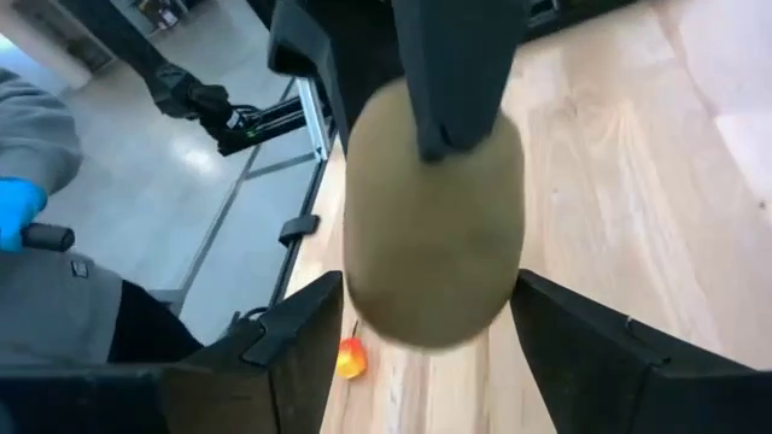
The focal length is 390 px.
Is the brown oval fruit positioned less than 3 inches from the arm's fingertips? Return a boolean.
true
